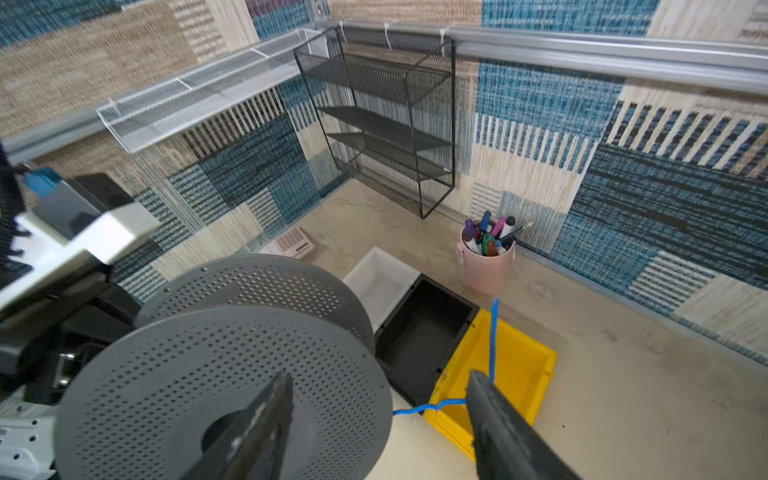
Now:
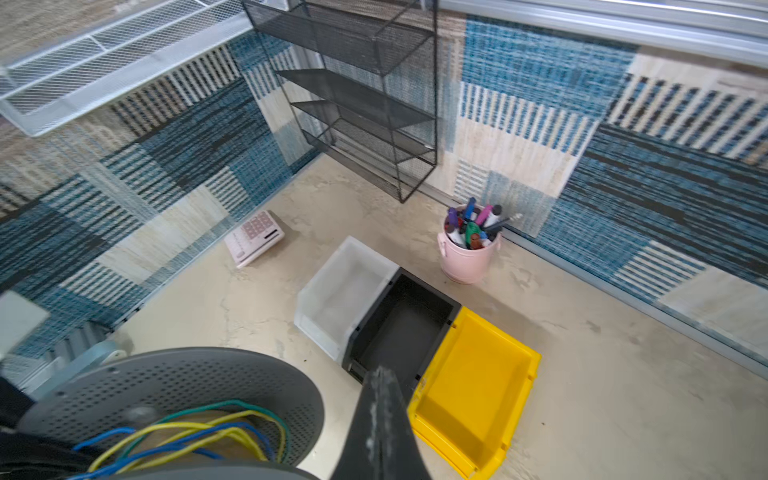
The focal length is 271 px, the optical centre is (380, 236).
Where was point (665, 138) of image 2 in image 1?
[658, 154]
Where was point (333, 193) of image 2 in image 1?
[358, 213]
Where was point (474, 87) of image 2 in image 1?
[487, 117]
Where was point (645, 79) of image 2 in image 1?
[634, 105]
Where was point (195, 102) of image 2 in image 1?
[246, 132]
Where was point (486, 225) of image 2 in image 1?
[501, 235]
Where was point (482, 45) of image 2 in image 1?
[493, 82]
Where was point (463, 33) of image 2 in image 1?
[476, 73]
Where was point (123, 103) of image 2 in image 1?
[192, 131]
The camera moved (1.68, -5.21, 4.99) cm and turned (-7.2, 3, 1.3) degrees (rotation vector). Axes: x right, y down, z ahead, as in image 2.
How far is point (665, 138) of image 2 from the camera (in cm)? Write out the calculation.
Same point in image 1: (658, 154)
Lens distortion: small
With the camera's turn undone = (658, 154) rotated by (7.2, -3, -1.3) degrees = (640, 114)
Disparity in x = 640 − 665 = -25 px
Pixels from centre = 640 − 380 = 260 px
Depth = (focal length × move right − pixels from centre × move ahead) ÷ disparity = (271 × 1.68 − 260 × 4.99) ÷ (-25) = (455.28 − 1297.4) ÷ (-25) = -842.12 ÷ (-25) = 33.7 cm
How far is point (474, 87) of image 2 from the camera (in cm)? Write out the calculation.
Same point in image 1: (487, 117)
Lens distortion: small, but non-square pixels can throw off triangulation
Depth ≈ 45.7 cm
